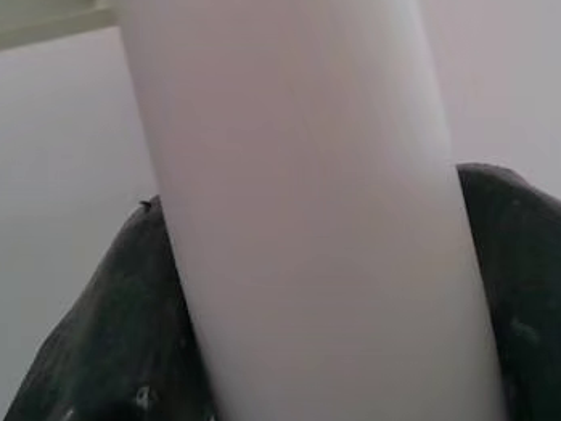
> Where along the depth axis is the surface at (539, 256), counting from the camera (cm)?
Roughly 6.9 centimeters.
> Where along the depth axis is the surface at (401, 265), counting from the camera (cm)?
Roughly 6.9 centimeters.
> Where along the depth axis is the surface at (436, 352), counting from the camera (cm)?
Roughly 6.9 centimeters.
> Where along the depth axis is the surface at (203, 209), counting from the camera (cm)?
Roughly 7.0 centimeters.
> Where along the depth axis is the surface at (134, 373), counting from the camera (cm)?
Roughly 6.2 centimeters.
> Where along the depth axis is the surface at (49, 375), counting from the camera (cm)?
Roughly 6.4 centimeters.
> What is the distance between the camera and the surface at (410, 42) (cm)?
Around 7.0 centimeters.
